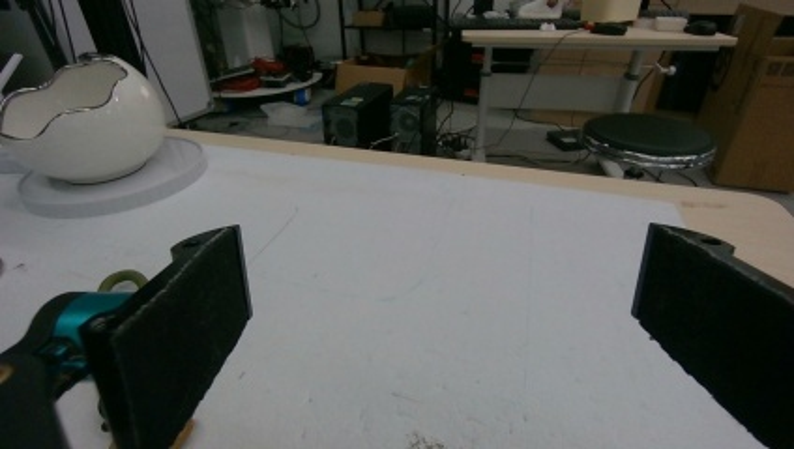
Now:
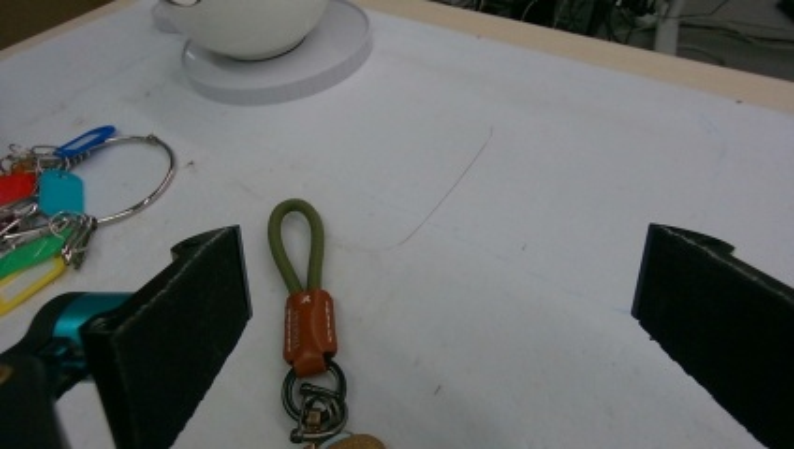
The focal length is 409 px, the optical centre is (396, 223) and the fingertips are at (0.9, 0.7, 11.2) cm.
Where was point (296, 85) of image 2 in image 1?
[134, 196]
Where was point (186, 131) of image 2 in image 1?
[17, 243]
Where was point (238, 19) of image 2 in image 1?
[77, 148]
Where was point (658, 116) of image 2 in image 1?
[411, 188]
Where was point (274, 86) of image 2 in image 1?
[113, 198]
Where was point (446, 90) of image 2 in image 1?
[264, 189]
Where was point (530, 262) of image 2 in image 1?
[320, 283]
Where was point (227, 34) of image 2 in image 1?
[68, 161]
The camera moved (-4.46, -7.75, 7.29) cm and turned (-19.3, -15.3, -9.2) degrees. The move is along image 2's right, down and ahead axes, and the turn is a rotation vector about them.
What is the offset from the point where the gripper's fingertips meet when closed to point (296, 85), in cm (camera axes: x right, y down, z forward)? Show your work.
Match in image 1: (134, 196)
Lens distortion: small
Corrected for the turn = (134, 196) rotated by (19.3, 15.3, 9.2) degrees = (270, 28)
Disparity in y = 28 − 85 = -57 px
Pixels from centre = 28 − 223 = -195 px
Depth = (focal length × move down − pixels from centre × move ahead) ÷ disparity = (409 × (-7.75) − (-195) × 7.29) ÷ (-57) = (-3169.75 − (-1421.55)) ÷ (-57) = -1748.2 ÷ (-57) = 30.7 cm
Right of the camera = (x − centre x) × depth ÷ focal length = (296 − 396) × 30.7 ÷ 409 = -7.5 cm
Down from the camera = (y − centre y) × depth ÷ focal length = (85 − 223) × 30.7 ÷ 409 = -10.4 cm
From the fingertips = (right, down, depth) − fingertips = (-7.5, -10.4, 30.7) − (0.9, 0.7, 11.2) = (-8.4, -11.1, 19.5) cm
Would closing now pinch that exact spot? no
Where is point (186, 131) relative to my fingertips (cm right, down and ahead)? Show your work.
Match in image 1: (17, 243)
Lens distortion: small
Corrected for the turn = (17, 243) rotated by (19.3, 15.3, 9.2) degrees = (180, 64)
Disparity in y = 64 − 131 = -67 px
Pixels from centre = 64 − 223 = -159 px
Depth = (focal length × move down − pixels from centre × move ahead) ÷ disparity = (409 × (-7.75) − (-159) × 7.29) ÷ (-67) = (-3169.75 − (-1159.11)) ÷ (-67) = -2010.64 ÷ (-67) = 30.0 cm
Right of the camera ≈ -15.6 cm
Down from the camera ≈ -6.8 cm
From the fingertips = (right, down, depth) − fingertips = (-15.6, -6.8, 30.0) − (0.9, 0.7, 11.2) = (-16.5, -7.5, 18.8) cm
Would closing now pinch that exact spot? no
